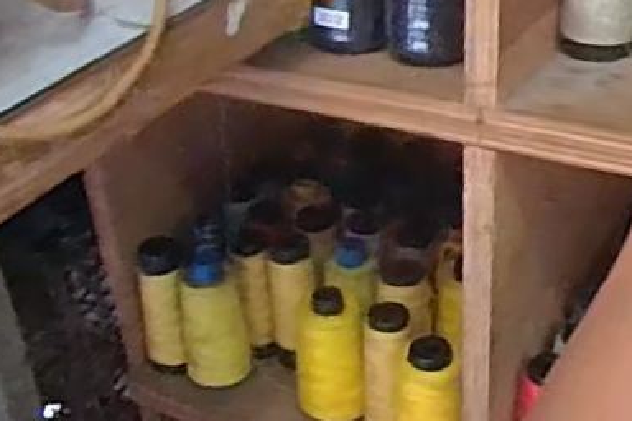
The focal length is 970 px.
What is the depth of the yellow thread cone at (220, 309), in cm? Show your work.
Edges: (202, 246), (219, 389)
Actual size ≈ 11.7 cm
Size in the image = sqrt((219 - 202)^2 + (389 - 246)^2) = 144 px
Depth = focal length * actual size / size in the image = 970 * 11.7 / 144 = 78.8 cm
